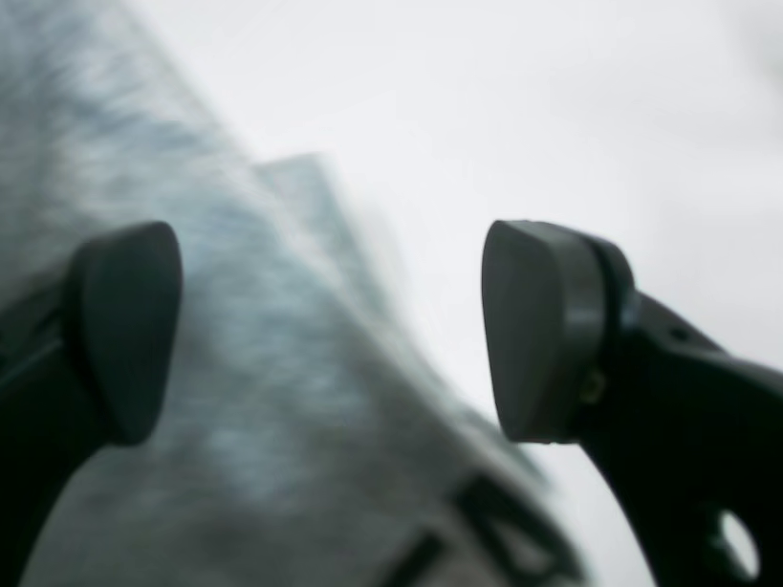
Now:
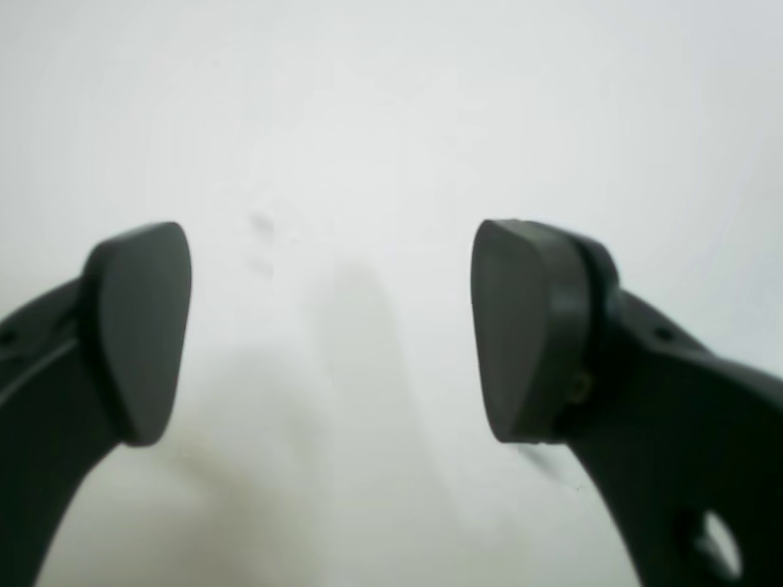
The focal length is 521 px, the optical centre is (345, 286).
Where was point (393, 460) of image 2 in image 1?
out of view
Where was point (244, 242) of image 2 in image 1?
out of view
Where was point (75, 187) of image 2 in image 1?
out of view
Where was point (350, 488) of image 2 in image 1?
out of view
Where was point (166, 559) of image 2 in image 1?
out of view
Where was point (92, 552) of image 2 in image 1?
out of view
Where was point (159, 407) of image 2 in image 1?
on the gripper
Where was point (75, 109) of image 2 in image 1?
out of view
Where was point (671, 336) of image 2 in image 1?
on the gripper
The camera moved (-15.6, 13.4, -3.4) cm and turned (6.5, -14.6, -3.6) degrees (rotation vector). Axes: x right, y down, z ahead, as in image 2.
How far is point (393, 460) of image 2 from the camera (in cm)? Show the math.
In image 1: out of view, so can't triangulate
Depth: about 16.1 cm
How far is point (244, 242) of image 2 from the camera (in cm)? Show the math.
In image 1: out of view, so can't triangulate
Depth: about 19.5 cm
